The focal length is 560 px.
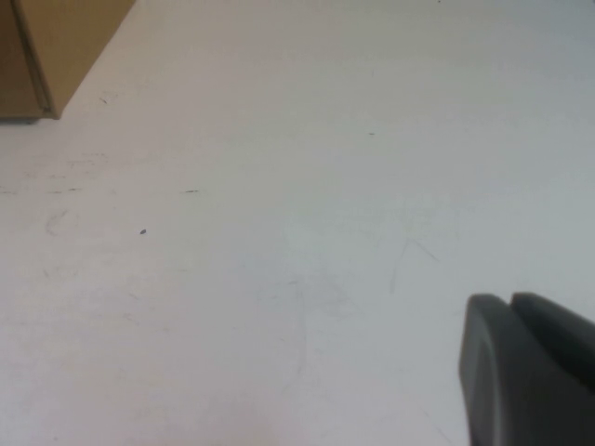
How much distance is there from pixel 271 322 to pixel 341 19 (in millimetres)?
432

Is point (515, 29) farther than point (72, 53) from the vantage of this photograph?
Yes

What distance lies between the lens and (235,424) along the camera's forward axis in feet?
0.804

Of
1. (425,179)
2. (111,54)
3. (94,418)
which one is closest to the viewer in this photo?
(94,418)

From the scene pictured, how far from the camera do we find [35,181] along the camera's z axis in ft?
1.279

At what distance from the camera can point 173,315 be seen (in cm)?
29.4

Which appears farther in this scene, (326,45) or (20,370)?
(326,45)

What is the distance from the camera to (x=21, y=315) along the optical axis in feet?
0.971

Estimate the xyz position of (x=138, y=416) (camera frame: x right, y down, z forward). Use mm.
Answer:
(-67, 83, 249)

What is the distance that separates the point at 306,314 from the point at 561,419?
223mm

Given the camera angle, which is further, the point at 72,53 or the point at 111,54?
the point at 111,54

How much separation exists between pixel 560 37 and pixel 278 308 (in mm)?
448

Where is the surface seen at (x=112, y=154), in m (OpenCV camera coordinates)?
(-0.130, -0.055, 0.414)

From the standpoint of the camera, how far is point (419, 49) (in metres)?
0.547

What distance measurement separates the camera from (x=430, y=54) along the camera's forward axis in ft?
1.760

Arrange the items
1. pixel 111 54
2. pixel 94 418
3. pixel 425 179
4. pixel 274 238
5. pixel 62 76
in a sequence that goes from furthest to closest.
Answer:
pixel 111 54, pixel 62 76, pixel 425 179, pixel 274 238, pixel 94 418

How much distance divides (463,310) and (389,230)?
0.232 feet

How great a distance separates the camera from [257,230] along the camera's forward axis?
344 mm

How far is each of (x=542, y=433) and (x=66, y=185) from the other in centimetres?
37.0

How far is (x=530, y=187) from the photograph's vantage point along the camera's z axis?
37.2 centimetres

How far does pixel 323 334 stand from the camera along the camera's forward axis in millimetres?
282

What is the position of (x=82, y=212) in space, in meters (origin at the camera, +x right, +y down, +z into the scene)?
(-0.133, -0.011, 0.362)

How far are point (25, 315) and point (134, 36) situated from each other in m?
0.379
